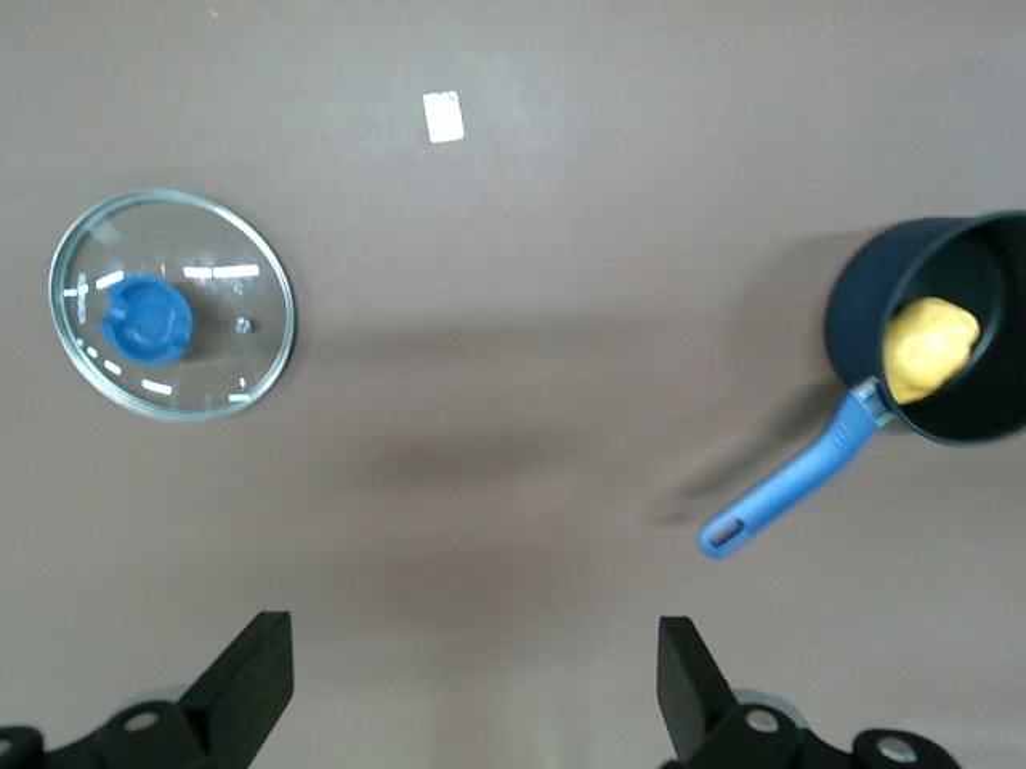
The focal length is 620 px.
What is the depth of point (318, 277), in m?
0.462
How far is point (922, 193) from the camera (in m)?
0.482
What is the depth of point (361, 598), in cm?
54.4
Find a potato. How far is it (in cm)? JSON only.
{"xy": [930, 346], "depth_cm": 45.7}
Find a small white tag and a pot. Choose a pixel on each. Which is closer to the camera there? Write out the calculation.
Small white tag: pixel (444, 117), depth ≈ 43.7 cm
Pot: pixel (962, 409), depth ≈ 48.2 cm
Depths: 43.7 < 48.2
Closer: small white tag
